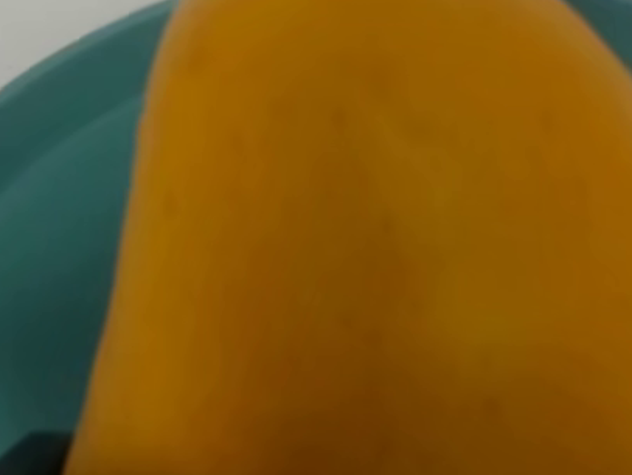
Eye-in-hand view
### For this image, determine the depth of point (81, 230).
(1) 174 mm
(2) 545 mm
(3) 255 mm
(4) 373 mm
(1) 174 mm

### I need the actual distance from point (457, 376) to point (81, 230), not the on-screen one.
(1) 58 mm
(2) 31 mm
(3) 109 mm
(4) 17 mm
(3) 109 mm

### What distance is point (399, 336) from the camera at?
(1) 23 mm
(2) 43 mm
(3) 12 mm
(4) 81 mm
(4) 81 mm

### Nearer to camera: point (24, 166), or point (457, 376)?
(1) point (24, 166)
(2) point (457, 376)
(2) point (457, 376)

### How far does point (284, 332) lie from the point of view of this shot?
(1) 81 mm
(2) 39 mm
(1) 81 mm

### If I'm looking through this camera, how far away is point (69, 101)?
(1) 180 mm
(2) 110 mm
(1) 180 mm

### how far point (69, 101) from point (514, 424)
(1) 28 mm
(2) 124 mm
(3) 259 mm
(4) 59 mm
(2) 124 mm

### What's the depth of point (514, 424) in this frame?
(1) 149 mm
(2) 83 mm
(2) 83 mm

